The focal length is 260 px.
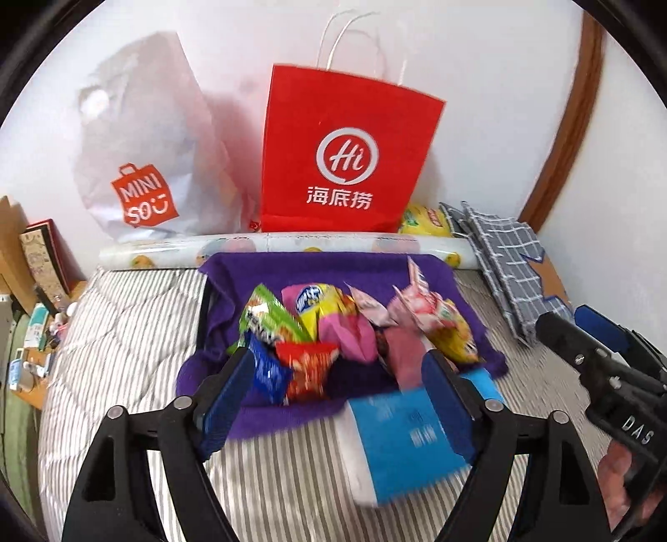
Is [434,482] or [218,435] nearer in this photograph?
[218,435]

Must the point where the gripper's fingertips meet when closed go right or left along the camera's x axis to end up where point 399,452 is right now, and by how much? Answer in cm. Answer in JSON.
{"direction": "right", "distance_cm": 4.5}

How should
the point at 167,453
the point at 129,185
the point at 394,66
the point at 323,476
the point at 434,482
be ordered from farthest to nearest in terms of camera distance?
the point at 394,66, the point at 129,185, the point at 323,476, the point at 434,482, the point at 167,453

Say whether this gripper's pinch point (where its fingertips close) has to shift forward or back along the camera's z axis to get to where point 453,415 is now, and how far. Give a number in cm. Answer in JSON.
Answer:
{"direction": "back", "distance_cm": 5.4}

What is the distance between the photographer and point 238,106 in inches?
12.36

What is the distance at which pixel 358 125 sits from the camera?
28.7 centimetres

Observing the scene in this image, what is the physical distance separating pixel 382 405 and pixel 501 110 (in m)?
0.59

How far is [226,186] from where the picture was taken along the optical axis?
0.32 metres

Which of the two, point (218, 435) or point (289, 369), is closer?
point (218, 435)

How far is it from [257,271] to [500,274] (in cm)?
38.3

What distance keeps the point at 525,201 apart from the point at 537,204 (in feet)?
0.13

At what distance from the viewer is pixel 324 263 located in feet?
1.16

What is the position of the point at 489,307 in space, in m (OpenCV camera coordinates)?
(0.265, 0.041, 0.394)

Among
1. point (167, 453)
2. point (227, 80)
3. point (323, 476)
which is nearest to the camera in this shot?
point (167, 453)

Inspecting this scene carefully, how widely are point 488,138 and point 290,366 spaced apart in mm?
573

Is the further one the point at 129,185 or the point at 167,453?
the point at 129,185

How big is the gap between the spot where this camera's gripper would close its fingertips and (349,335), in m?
0.10

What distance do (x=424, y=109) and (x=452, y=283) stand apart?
0.848 ft

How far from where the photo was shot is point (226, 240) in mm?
312

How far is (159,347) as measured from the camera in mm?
232

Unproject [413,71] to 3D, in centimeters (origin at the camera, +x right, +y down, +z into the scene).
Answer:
(12.8, -36.2, 31.3)

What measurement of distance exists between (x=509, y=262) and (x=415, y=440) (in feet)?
1.38

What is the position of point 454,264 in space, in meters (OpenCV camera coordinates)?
(0.206, -0.034, 0.426)

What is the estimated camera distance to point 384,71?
0.31m

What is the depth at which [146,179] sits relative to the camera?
0.772 ft

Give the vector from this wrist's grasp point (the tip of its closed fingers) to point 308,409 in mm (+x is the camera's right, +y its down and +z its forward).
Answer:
(-25, 70, 65)

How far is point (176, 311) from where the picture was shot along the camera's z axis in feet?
0.89
